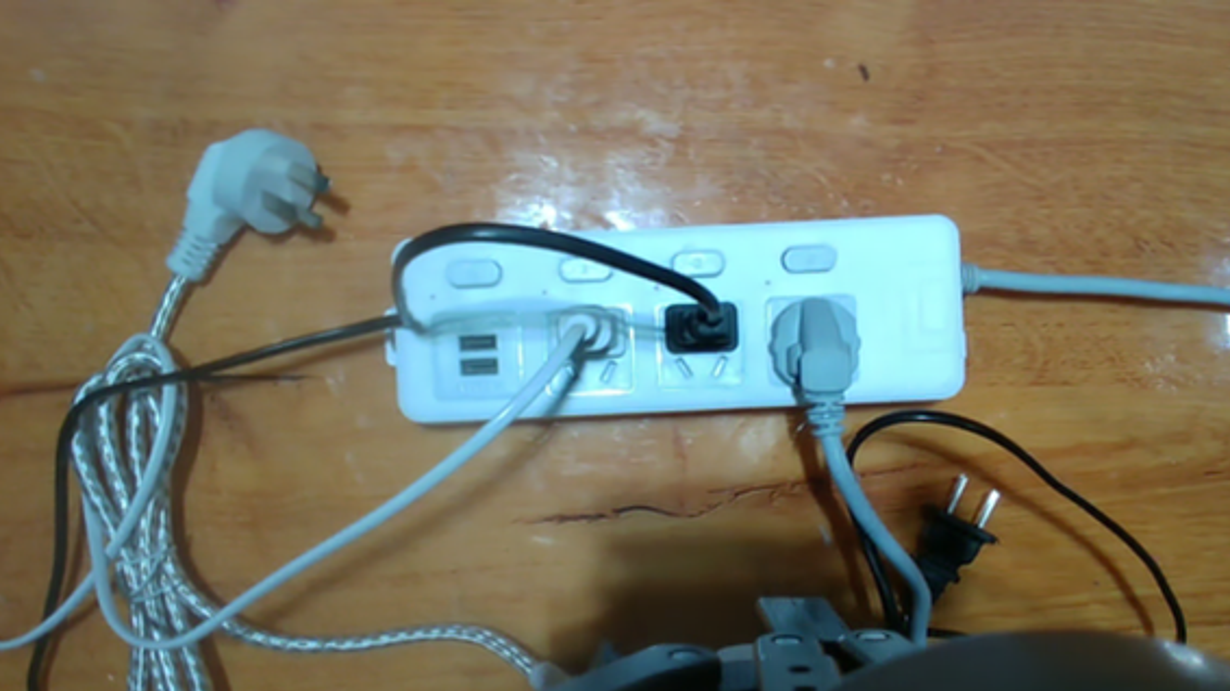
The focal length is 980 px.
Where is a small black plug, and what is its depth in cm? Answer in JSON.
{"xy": [952, 535], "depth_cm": 38.6}
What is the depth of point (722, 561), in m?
0.399
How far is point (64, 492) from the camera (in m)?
0.377
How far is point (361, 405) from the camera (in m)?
0.398
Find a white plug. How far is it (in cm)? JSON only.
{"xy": [257, 185], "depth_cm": 36.7}
